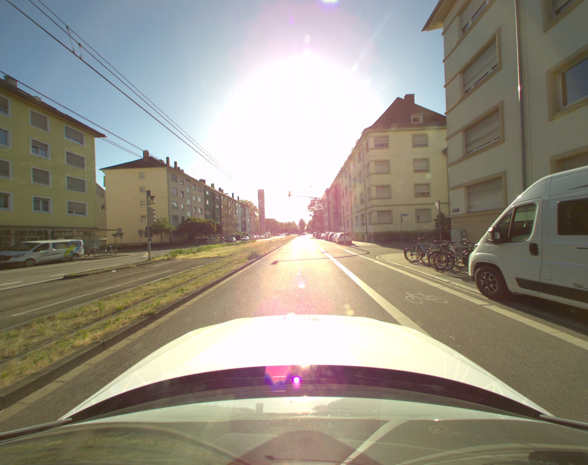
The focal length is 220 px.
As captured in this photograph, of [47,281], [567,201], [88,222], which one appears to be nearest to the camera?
[567,201]

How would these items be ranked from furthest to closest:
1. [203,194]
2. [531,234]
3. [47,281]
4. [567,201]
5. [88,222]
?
[203,194]
[88,222]
[47,281]
[531,234]
[567,201]

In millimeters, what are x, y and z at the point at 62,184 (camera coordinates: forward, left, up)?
(24108, 25848, 5094)

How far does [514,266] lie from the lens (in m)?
4.26

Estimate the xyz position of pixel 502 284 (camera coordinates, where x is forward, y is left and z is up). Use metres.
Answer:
(4.61, -4.28, -1.09)

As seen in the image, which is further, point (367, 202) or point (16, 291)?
point (367, 202)

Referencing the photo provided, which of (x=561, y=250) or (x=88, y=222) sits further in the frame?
(x=88, y=222)

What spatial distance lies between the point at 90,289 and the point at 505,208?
36.7 ft

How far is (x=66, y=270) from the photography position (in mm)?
13433

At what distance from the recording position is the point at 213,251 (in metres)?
20.7

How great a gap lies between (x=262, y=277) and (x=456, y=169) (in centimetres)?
1243

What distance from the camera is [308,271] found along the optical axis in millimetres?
8527

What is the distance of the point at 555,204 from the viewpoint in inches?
139

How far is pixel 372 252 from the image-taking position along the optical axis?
51.1 feet

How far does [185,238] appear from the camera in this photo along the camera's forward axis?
48.8 meters

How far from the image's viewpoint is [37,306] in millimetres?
5273

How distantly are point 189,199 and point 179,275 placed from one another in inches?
1911

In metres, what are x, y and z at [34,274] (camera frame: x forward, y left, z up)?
(12.52, 14.98, -2.43)

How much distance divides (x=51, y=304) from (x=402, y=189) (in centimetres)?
2987

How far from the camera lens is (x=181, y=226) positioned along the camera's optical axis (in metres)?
43.1

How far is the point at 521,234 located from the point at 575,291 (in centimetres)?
115

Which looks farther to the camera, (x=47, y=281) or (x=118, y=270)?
(x=118, y=270)

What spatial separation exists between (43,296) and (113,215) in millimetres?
47096
